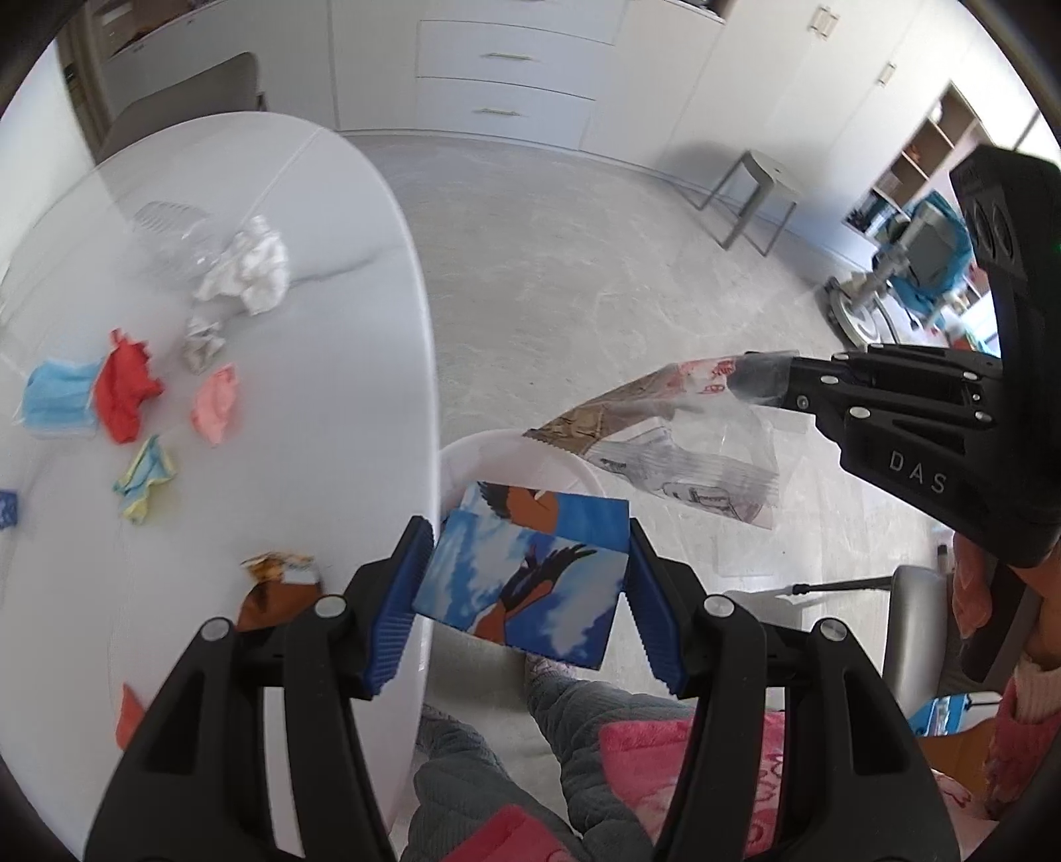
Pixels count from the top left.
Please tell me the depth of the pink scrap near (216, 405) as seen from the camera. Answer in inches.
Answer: The depth is 8.0 inches.
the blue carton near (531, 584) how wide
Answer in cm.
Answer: It's about 4.8 centimeters across.
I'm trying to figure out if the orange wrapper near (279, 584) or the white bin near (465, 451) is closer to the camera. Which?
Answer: The orange wrapper.
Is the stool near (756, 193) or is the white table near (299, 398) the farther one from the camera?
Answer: I'd go with the stool.
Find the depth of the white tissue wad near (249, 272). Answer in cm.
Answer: 23.7 centimeters from the camera.
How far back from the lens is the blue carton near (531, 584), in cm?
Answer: I'd estimate 9.2 centimeters.
